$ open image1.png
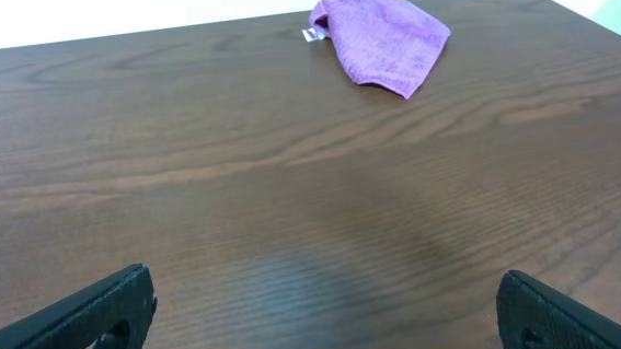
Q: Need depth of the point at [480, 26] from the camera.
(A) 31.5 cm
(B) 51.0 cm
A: (B) 51.0 cm
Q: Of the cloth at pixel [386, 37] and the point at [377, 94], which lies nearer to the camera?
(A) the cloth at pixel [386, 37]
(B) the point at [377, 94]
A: (B) the point at [377, 94]
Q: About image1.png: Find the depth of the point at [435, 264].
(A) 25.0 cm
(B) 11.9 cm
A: (A) 25.0 cm
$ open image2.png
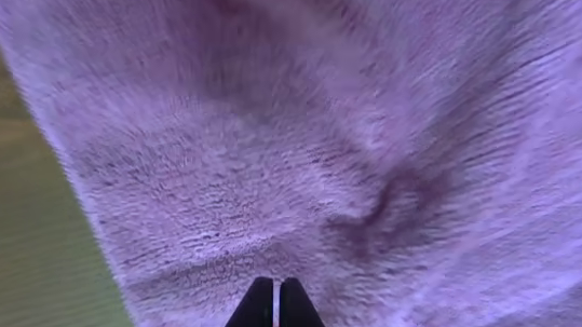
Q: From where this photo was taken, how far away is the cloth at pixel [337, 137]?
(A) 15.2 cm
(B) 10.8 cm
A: (A) 15.2 cm
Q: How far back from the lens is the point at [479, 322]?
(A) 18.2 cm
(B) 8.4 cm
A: (A) 18.2 cm
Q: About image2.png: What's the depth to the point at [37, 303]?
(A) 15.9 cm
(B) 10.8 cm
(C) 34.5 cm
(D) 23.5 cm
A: (A) 15.9 cm
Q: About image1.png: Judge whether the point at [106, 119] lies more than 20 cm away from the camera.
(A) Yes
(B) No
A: (A) Yes
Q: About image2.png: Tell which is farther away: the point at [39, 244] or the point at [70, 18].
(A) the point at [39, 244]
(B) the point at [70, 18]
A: (A) the point at [39, 244]
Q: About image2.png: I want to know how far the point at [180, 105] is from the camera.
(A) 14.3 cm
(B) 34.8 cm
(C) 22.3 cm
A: (A) 14.3 cm
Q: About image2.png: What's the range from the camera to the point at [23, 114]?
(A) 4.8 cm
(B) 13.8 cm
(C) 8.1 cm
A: (B) 13.8 cm
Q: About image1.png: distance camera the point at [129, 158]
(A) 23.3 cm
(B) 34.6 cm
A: (B) 34.6 cm
